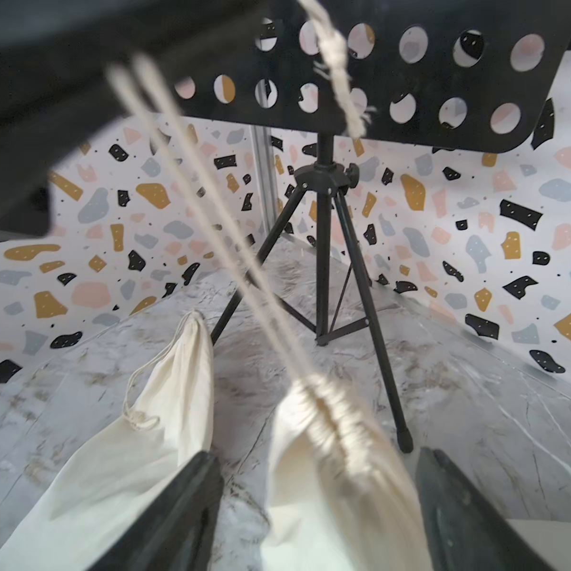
**For alignment with the bag @ [123, 467], how should the TCP move across and up or down in its own frame? Tell me briefly.**
I'd say 20.6 cm to the left and 21.8 cm down.

**Along the line the hand is pointing, how far ahead of the fingertips does the drawstring @ [142, 423] lie? Tell me briefly.**
Something like 21.4 cm.

**Tell me the distance from the viewpoint to the bag @ [123, 467]. Tell me briefly.**
Estimated at 33.0 cm.

**How far left/right must the TCP travel to sit in line with the drawstring @ [142, 423]? Reply in plain English.**
22.1 cm to the left to line up with the drawstring @ [142, 423].

